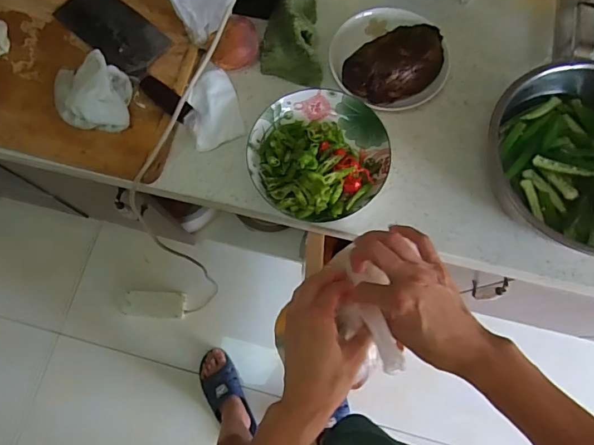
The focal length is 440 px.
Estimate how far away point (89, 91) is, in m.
0.603
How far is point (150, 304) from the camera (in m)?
1.331
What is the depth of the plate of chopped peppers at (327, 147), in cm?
62.8
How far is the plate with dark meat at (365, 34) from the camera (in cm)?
66.7
